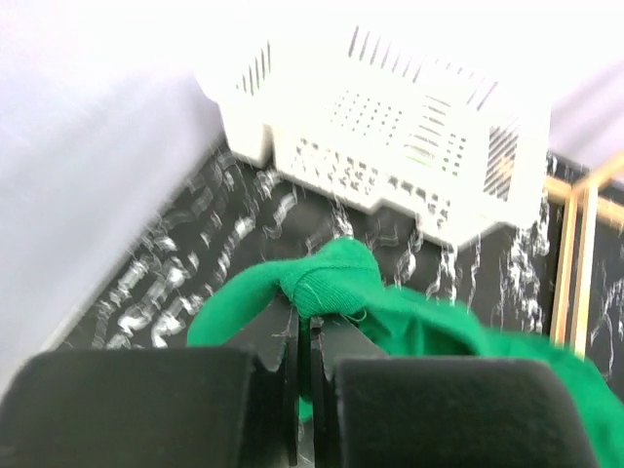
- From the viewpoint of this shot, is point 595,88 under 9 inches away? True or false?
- False.
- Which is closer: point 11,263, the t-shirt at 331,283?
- The t-shirt at 331,283.
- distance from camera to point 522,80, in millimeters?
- 568 millimeters.
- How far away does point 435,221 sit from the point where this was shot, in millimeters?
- 511 millimeters.
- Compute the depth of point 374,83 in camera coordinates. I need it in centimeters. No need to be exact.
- 66 centimeters.
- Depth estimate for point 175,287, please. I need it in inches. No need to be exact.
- 19 inches.
